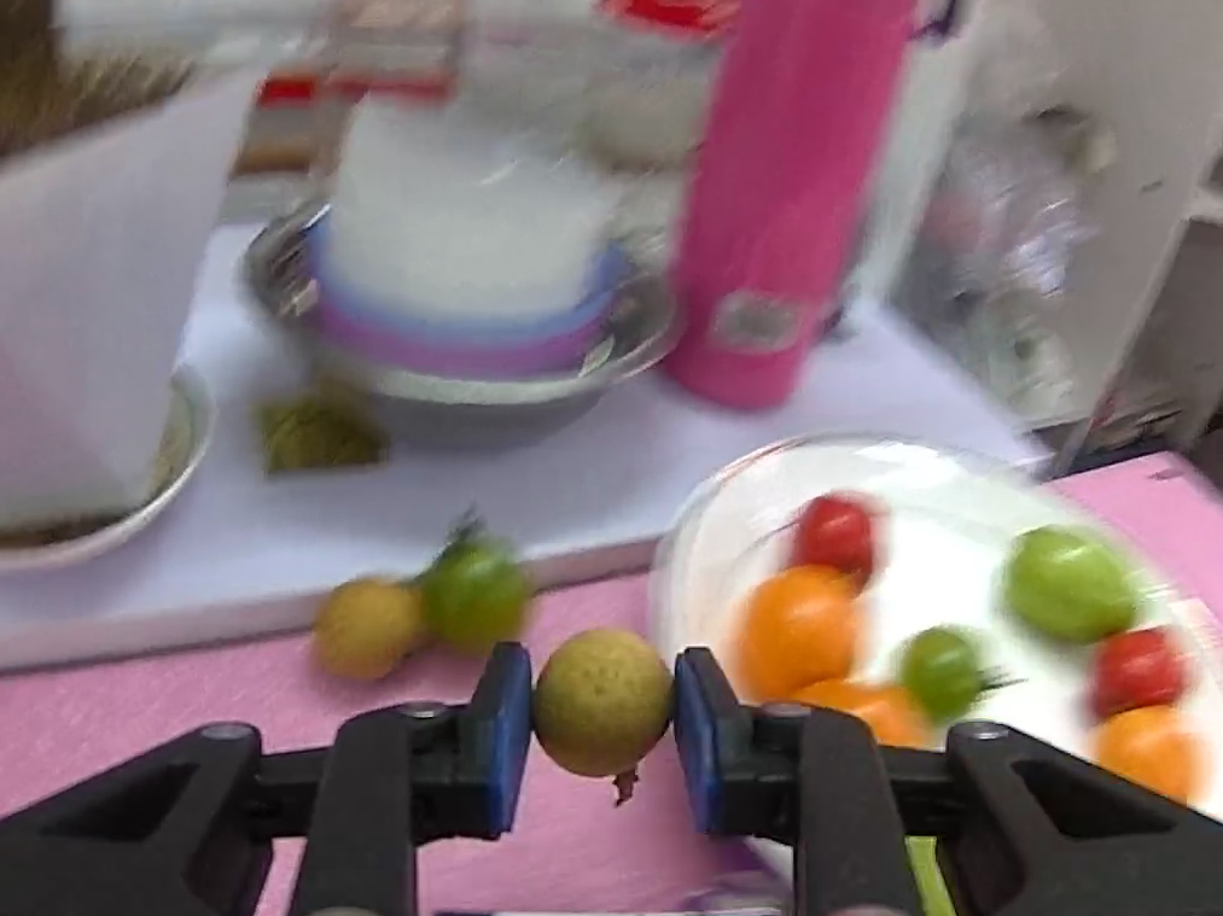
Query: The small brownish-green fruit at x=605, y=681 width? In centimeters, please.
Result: About 2.0 cm.
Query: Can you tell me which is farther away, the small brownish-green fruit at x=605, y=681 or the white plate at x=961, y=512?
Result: The white plate.
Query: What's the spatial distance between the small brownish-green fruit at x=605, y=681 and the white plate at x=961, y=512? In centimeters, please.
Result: About 23.1 cm.
